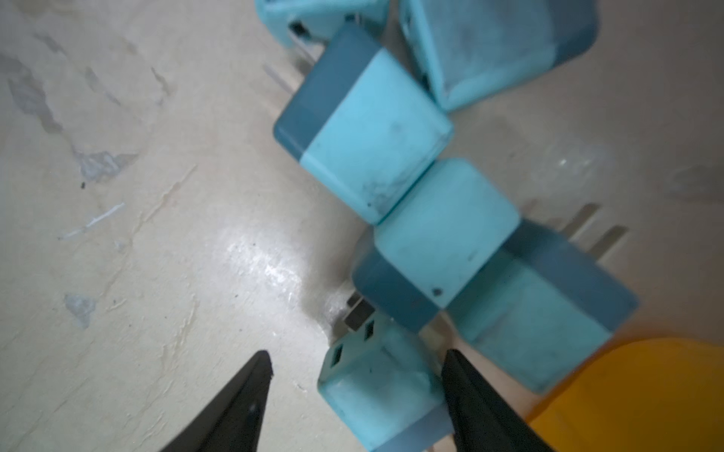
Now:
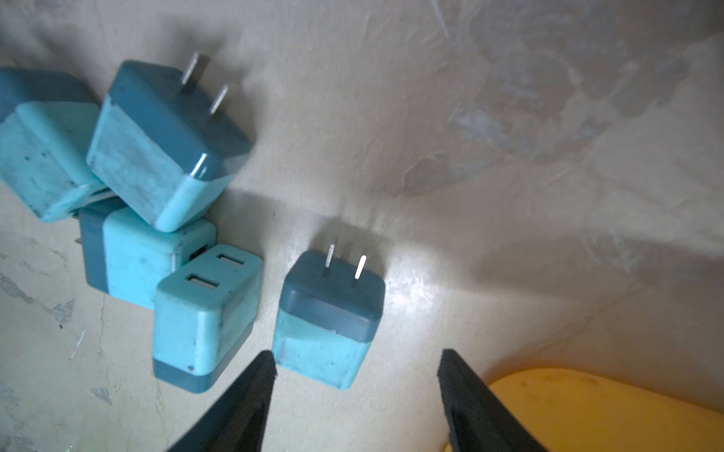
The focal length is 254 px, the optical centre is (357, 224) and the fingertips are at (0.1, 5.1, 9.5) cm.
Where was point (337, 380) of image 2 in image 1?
[543, 379]
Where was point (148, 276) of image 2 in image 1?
[386, 153]
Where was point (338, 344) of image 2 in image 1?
[578, 329]
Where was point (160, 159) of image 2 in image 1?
[531, 11]
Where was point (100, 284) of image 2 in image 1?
[294, 135]
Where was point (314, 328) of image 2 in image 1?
[559, 302]
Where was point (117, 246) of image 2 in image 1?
[374, 93]
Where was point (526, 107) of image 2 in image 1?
out of view
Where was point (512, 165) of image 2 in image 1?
out of view
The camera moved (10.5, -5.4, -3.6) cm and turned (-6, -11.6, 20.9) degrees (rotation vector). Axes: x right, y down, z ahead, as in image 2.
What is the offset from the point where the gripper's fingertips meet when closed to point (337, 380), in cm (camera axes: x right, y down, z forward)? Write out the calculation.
Same point in image 1: (543, 379)
Lens distortion: small
Corrected for the turn = (543, 379) rotated by (6, 11.6, -20.9) degrees = (674, 277)
Shift in x = 674 - 337 = 337 px
Pixels from centre = 674 - 357 = 317 px
Depth = (focal length * move right - pixels from centre * move ahead) / shift = (254 * 10.5 - 317 * (-3.6)) / 337 = (2667 - (-1141.2)) / 337 = 3808.2 / 337 = 11.3 cm
Right of the camera ≈ -0.9 cm
Down from the camera ≈ 6.5 cm
Offset = (right, down, depth) - fingertips = (-0.9, 6.5, 11.3) - (0.1, 5.1, 9.5) = (-1.0, 1.4, 1.8) cm
If I closed now, would that point be between the fingertips? no
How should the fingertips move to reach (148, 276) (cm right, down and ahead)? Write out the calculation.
Same point in image 1: (386, 153)
Lens distortion: small
Corrected for the turn = (386, 153) rotated by (6, 11.6, -20.9) degrees = (406, 105)
Shift in x = 406 - 148 = 258 px
Pixels from centre = 406 - 357 = 49 px
Depth = (focal length * move right - pixels from centre * move ahead) / shift = (254 * 10.5 - 49 * (-3.6)) / 258 = (2667 - (-176.4)) / 258 = 2843.4 / 258 = 11.0 cm
Right of the camera ≈ -9.1 cm
Down from the camera ≈ 2.1 cm
Offset = (right, down, depth) - fingertips = (-9.1, 2.1, 11.0) - (0.1, 5.1, 9.5) = (-9.2, -3.0, 1.5) cm
If I closed now, would that point be between the fingertips? no
